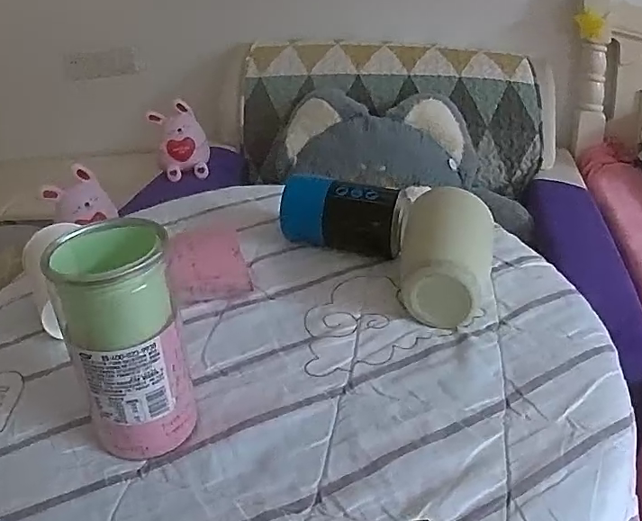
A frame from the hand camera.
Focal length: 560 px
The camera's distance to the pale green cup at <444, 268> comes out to 40 cm.
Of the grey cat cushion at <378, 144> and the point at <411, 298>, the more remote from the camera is the grey cat cushion at <378, 144>.
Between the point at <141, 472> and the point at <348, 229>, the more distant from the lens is the point at <348, 229>.
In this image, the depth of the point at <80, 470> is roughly 30 cm.
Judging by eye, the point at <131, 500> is 28 cm from the camera.
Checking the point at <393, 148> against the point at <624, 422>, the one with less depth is the point at <624, 422>.
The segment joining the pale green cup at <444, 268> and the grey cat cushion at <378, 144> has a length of 72 cm.
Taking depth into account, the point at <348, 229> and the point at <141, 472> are 29 cm apart.
